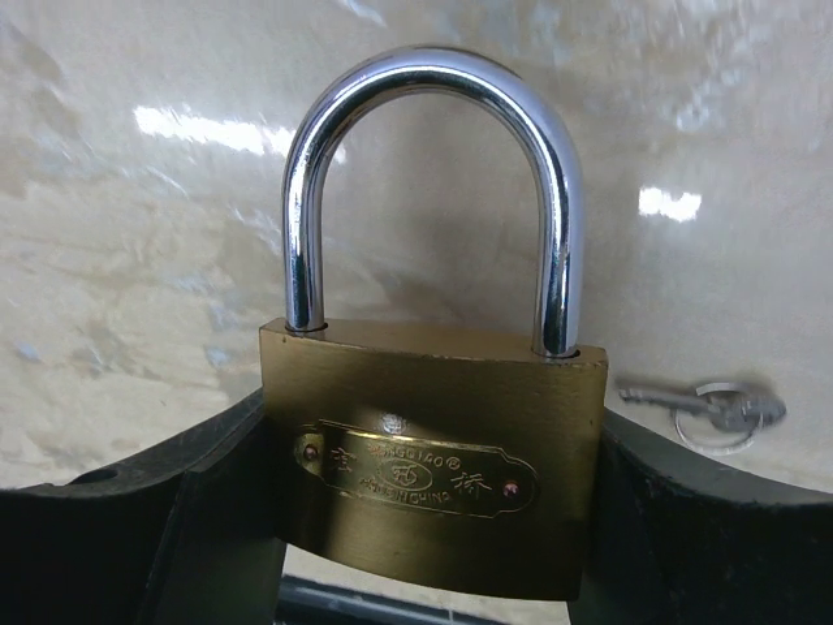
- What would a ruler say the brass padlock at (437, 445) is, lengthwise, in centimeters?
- I make the brass padlock at (437, 445) about 9.5 cm.
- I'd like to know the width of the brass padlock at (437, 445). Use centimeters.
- Around 5.5 cm, I'd say.
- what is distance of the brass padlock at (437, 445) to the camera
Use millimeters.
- Depth: 93 mm.
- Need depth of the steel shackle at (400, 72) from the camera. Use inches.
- The depth is 3.3 in.
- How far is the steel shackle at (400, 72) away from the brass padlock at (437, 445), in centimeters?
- Close to 6.4 cm.
